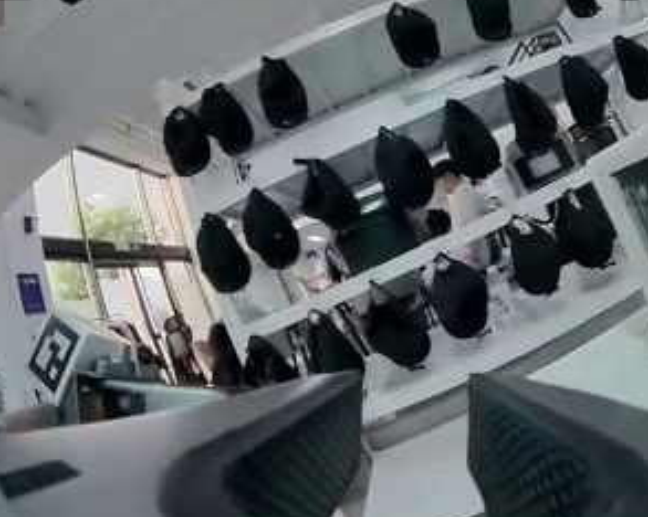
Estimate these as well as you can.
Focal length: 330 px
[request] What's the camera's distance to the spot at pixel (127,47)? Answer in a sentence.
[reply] It's about 71.3 inches away.
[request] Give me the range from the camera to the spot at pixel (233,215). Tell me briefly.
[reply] Somewhere near 44.5 inches.
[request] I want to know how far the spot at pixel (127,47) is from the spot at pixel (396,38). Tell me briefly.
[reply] roughly 73.0 inches
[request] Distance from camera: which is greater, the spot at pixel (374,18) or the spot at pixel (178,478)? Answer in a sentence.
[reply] The spot at pixel (374,18) lies farther out.
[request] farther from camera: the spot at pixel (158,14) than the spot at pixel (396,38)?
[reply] yes
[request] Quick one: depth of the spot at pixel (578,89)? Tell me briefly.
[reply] 30.0 inches from the camera.
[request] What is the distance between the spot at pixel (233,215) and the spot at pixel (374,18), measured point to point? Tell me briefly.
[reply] Best guess: 33.0 inches.
